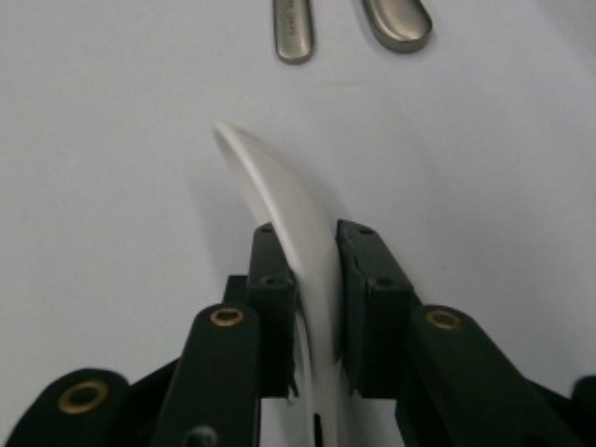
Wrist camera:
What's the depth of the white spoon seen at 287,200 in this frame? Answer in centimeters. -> 9.2 centimeters
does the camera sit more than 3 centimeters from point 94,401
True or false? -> true
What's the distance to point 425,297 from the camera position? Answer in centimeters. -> 10.9 centimeters
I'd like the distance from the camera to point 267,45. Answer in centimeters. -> 13.6 centimeters
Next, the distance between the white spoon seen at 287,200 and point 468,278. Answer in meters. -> 0.054 meters
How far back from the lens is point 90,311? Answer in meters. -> 0.110 meters
